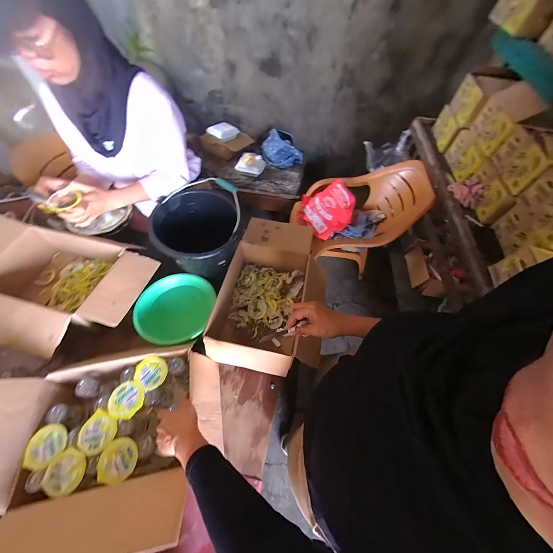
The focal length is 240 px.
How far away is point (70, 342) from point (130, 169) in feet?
1.84

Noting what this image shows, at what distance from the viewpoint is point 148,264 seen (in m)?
0.75

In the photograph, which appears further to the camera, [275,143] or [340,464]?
[275,143]

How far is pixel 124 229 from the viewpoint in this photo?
942mm

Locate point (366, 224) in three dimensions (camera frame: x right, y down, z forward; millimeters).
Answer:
(563, -321, 1493)

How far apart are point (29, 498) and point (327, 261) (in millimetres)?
1602

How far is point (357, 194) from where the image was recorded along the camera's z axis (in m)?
1.56

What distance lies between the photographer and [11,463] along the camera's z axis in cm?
47.8

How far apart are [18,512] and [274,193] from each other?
5.454 ft

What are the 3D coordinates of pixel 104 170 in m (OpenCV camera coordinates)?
(-0.531, -0.329, 0.740)

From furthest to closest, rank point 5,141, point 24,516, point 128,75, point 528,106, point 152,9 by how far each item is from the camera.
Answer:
point 5,141 → point 152,9 → point 528,106 → point 128,75 → point 24,516

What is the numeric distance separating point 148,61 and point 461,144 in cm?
193.9

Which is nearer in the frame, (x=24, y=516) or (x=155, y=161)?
(x=24, y=516)

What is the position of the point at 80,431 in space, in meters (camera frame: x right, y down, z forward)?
(-0.420, 0.333, 0.515)

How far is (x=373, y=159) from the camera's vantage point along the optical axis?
1626mm

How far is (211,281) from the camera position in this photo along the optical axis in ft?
2.63

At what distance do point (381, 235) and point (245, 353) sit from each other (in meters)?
1.03

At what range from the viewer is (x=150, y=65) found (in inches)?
62.45

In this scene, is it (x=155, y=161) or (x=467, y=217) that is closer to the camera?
(x=155, y=161)

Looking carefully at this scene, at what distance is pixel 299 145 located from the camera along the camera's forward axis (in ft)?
6.61

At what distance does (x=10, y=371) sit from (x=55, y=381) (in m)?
0.24

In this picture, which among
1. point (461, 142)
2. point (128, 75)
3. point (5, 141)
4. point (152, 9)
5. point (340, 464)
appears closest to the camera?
point (340, 464)

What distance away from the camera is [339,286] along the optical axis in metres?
1.71
